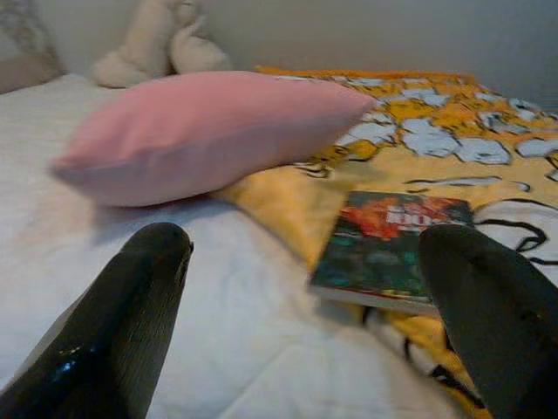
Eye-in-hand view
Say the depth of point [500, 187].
40.5 cm.
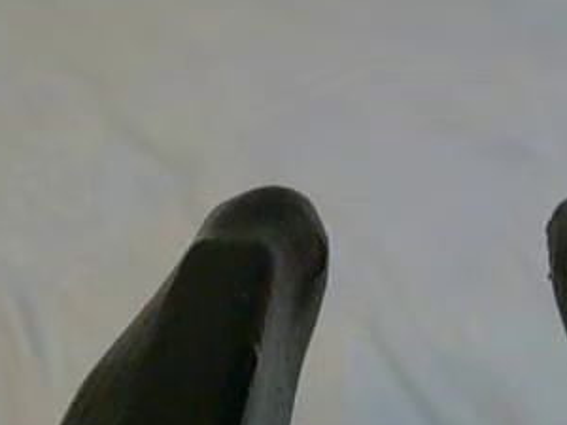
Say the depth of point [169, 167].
43.2 cm.
